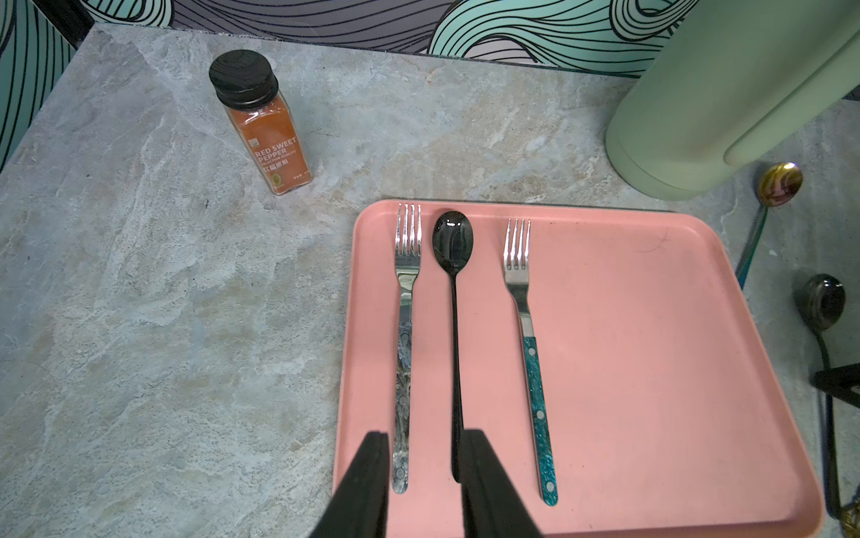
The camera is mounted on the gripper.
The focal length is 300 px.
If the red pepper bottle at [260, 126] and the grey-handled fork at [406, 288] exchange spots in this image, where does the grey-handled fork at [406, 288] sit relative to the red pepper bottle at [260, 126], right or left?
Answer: left
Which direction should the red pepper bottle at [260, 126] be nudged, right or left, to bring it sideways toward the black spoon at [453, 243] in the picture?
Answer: right
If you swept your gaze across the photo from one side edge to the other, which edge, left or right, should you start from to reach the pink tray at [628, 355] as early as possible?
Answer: right
